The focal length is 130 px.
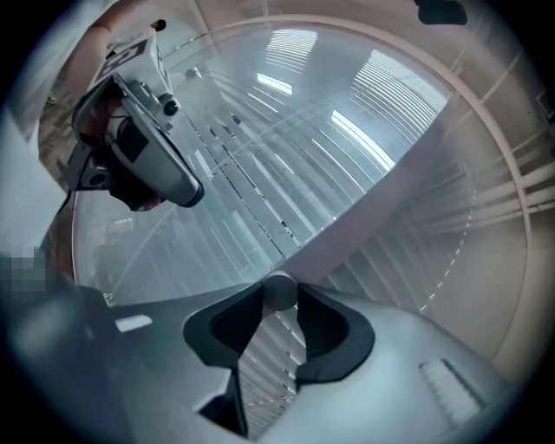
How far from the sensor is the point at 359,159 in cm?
15.1

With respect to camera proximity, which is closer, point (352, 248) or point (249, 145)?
point (352, 248)

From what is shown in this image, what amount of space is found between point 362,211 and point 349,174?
0.06 meters

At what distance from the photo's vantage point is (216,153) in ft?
0.60

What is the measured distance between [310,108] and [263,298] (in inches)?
10.70

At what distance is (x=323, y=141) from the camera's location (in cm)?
16.3

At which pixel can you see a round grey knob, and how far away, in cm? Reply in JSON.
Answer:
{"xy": [279, 289], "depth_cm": 10.0}

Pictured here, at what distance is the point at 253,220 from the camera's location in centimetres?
15.6

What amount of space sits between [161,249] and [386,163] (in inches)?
14.26

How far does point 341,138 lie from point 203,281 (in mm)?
276

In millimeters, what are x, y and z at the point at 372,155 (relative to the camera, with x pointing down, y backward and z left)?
(-92, -150, -132)

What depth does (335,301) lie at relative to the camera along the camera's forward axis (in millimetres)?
66

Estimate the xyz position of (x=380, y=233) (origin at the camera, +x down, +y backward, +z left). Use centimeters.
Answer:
(1.4, -12.3, -11.3)

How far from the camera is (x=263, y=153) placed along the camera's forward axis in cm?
17.0

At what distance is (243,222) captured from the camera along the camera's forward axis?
157 mm

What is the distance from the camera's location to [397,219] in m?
0.12

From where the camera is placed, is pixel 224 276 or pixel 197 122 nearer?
pixel 224 276

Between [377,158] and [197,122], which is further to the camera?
[197,122]
